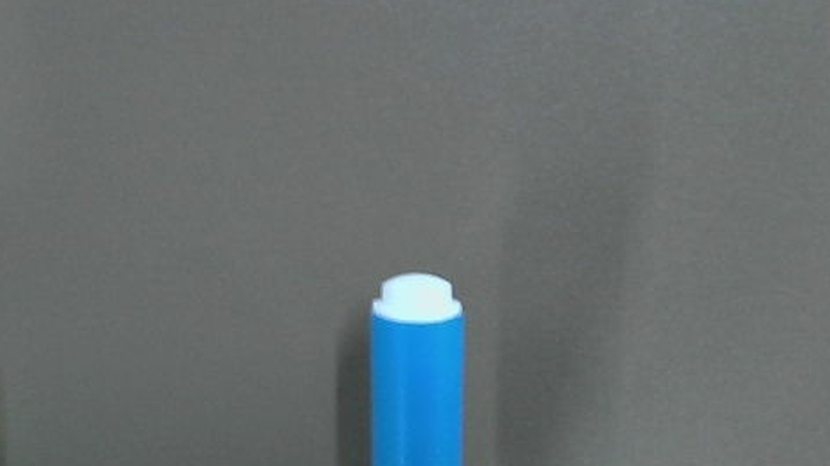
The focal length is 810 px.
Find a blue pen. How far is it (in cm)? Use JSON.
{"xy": [417, 313], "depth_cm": 13.8}
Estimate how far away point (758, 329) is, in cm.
16.1
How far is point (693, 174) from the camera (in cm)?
16.0
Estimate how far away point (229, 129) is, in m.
0.166
